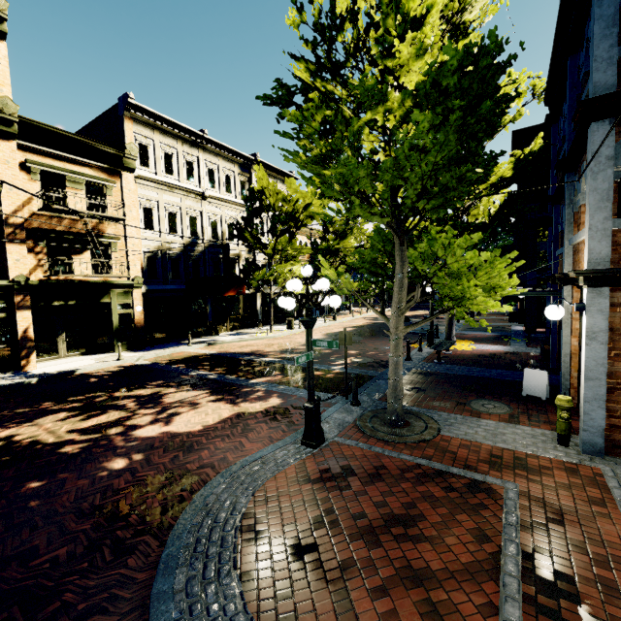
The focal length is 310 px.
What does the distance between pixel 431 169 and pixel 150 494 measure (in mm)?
7562

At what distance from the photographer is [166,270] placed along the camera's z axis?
19.9 metres

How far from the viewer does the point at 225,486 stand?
5320mm

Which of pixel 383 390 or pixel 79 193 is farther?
pixel 79 193

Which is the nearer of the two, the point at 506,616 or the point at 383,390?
the point at 506,616

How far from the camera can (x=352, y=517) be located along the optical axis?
173 inches

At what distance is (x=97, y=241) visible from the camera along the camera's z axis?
16.4 m

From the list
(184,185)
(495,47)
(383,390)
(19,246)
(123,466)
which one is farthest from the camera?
(184,185)

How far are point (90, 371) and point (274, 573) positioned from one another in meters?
13.9

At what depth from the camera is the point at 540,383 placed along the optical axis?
8.49m

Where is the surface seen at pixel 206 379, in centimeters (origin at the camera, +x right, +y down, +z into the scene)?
(-399, 265, 1188)

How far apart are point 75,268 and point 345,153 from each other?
15829 millimetres

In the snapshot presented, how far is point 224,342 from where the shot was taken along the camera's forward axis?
1991 centimetres

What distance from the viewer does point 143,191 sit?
736 inches

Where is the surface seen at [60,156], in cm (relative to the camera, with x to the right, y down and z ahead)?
(-1204, -741, 1496)

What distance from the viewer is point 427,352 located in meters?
14.7

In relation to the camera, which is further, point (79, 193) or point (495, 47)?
point (79, 193)

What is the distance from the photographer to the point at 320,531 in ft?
13.9

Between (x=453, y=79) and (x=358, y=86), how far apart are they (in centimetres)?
159

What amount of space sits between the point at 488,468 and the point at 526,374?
15.0ft

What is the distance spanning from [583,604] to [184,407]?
29.0ft

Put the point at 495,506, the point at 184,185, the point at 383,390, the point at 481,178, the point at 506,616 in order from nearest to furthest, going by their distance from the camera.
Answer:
1. the point at 506,616
2. the point at 495,506
3. the point at 481,178
4. the point at 383,390
5. the point at 184,185

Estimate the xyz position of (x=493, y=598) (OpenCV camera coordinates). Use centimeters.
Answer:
(189, 298, 321)
